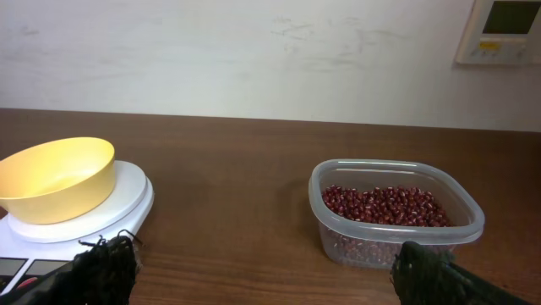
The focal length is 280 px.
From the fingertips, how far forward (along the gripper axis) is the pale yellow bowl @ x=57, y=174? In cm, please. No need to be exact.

22

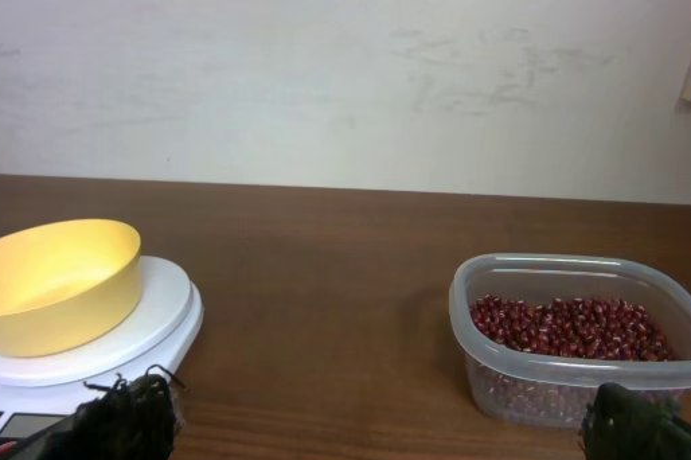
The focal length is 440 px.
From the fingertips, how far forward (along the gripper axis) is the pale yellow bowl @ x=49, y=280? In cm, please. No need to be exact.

22

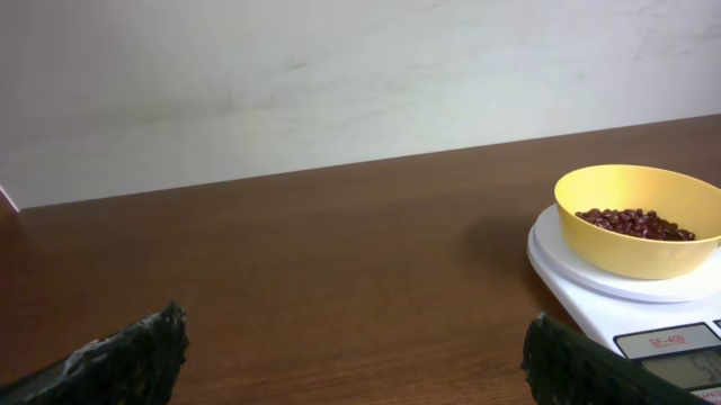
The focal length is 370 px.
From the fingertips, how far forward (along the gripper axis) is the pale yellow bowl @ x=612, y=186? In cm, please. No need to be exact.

24

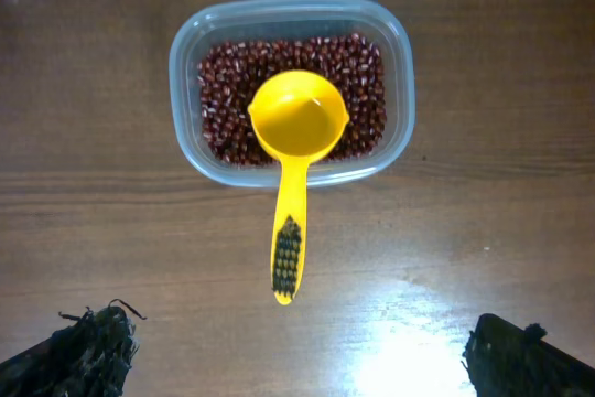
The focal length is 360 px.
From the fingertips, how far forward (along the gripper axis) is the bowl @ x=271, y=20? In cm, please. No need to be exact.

19

